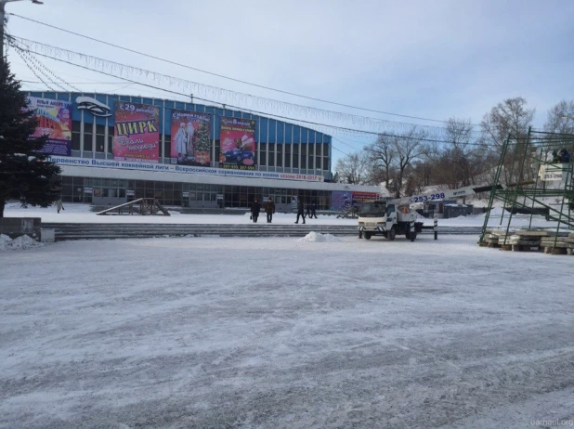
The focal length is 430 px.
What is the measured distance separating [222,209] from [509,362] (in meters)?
43.4

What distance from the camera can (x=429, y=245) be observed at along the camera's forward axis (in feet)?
64.1

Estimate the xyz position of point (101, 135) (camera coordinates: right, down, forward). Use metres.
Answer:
(-20.54, -8.80, 47.28)

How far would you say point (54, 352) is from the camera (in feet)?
15.5

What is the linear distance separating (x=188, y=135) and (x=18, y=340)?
4782cm

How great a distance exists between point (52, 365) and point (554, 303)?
7.97m

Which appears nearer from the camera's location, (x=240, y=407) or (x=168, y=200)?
(x=240, y=407)

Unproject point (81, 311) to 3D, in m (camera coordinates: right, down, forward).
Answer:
(-3.15, 1.49, 6.53)

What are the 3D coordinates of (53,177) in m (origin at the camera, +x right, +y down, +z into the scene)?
(-8.87, -1.39, 16.20)

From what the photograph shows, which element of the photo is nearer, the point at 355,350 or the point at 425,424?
the point at 425,424

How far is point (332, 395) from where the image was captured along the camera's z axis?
12.3 ft

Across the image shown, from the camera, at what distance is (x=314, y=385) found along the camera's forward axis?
3.95 metres

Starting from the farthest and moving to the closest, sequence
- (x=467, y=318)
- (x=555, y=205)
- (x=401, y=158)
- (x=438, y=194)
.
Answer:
(x=401, y=158), (x=438, y=194), (x=555, y=205), (x=467, y=318)

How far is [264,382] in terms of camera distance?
402cm

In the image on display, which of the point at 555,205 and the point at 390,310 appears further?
the point at 555,205

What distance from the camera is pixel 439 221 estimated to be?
141 ft

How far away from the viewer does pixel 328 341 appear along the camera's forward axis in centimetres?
527

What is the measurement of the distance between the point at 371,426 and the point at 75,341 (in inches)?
146

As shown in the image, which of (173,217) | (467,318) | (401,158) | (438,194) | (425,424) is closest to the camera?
(425,424)

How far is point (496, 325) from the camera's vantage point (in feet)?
20.3

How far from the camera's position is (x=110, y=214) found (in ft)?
107

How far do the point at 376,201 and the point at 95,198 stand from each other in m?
33.3

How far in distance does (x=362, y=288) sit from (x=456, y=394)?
16.1 feet
